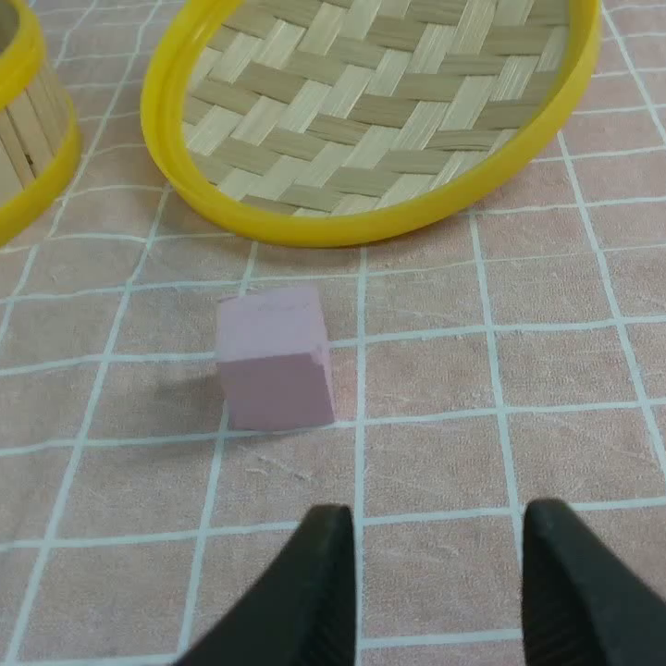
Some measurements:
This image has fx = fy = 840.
A gripper closing on the pink cube needs an opening of about 3.6 cm.
Seen from the camera, the pink cube lies at a depth of 26.5 cm.
